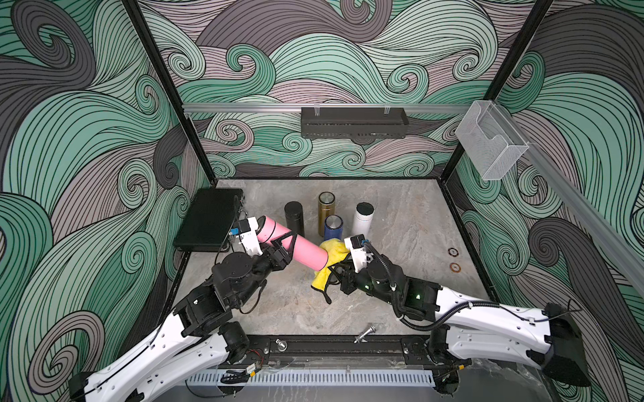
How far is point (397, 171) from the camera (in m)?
1.26
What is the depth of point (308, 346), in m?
0.77
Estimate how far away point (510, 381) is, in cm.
70.0
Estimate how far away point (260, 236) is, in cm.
57.2
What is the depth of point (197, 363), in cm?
57.2
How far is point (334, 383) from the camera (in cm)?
70.3
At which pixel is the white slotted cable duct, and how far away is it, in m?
(180, 378), 0.550 m
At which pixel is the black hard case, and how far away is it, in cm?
(202, 205), 105.3 cm
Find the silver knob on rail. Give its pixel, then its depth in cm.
(282, 346), 72.5 cm
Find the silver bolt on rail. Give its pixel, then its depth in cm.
(362, 337), 76.5 cm
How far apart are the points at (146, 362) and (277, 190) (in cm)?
84.4
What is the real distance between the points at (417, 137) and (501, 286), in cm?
67.6
